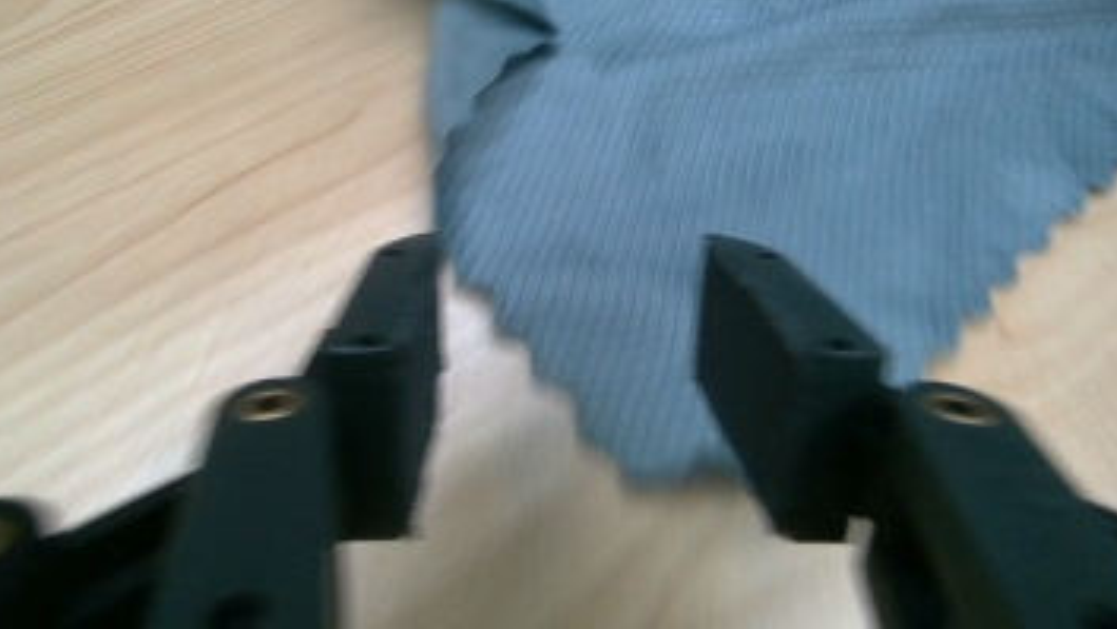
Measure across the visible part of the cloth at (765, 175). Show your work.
Real span ~ 16.3 cm
Edges: (438, 175), (1115, 175)
Span in pixels = 1115 - 438 = 677 px
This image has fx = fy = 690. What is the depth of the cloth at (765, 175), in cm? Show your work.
Distance from the camera = focal length * real span / span in pixels = 690 * 16.3 / 677 = 16.6 cm
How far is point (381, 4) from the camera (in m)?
0.194
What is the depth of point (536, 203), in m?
0.158
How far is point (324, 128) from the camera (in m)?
0.169
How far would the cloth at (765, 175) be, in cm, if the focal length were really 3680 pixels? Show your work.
Distance from the camera = focal length * real span / span in pixels = 3680 * 16.3 / 677 = 88.6 cm
